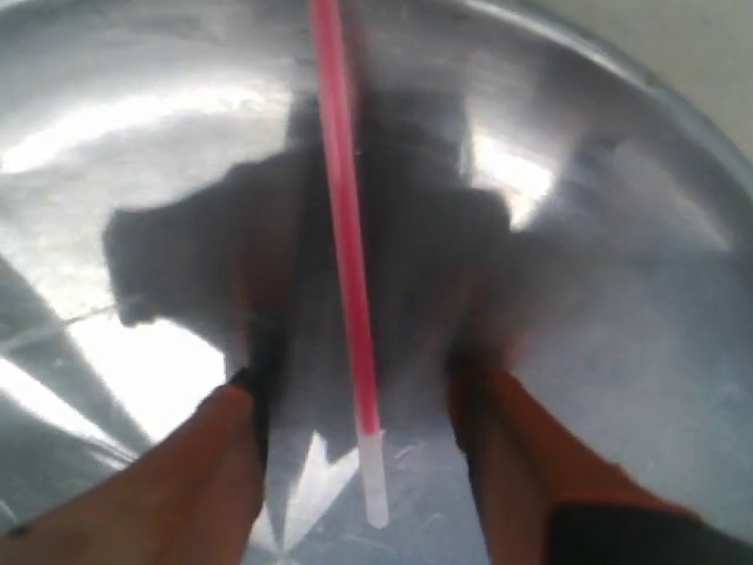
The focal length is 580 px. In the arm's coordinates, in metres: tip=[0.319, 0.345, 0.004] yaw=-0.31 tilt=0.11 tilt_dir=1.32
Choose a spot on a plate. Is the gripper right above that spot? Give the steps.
Plate: at (612, 236)
Where the gripper would land: (372, 411)
Error right in the picture ≈ 0.042 m
Error up in the picture ≈ 0.040 m
Picture right, in the arm's axes = (cos(yaw), sin(yaw)) = (cos(-0.31), sin(-0.31)) = (0.952, -0.305)
Picture up, in the arm's axes = (-sin(yaw), cos(yaw)) = (0.305, 0.952)
Move = error right · picture right + error up · picture up = 0.042 · (0.952, -0.305) + 0.040 · (0.305, 0.952) = (0.052, 0.025) m
New position = tip + move = (0.319, 0.345) + (0.052, 0.025) = (0.371, 0.370) m
Length of the move = √(0.052² + 0.025²) = 0.058 m
Lined up (within 0.02 m)? 0.058 ≥ 0.02, so no
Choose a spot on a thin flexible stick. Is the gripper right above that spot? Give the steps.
Thin flexible stick: at (344, 236)
Where the gripper would land: (372, 411)
Error right in the picture ≈ -0.006 m
Error up in the picture ≈ 0.039 m
Picture right, in the arm's axes = (cos(yaw), sin(yaw)) = (cos(-0.31), sin(-0.31)) = (0.952, -0.305)
Picture up, in the arm's axes = (-sin(yaw), cos(yaw)) = (0.305, 0.952)
Move = error right · picture right + error up · picture up = -0.006 · (0.952, -0.305) + 0.039 · (0.305, 0.952) = (0.006, 0.039) m
New position = tip + move = (0.319, 0.345) + (0.006, 0.039) = (0.325, 0.384) m
Length of the move = √(0.006² + 0.039²) = 0.039 m
Lined up (within 0.02 m)? 0.039 ≥ 0.02, so no
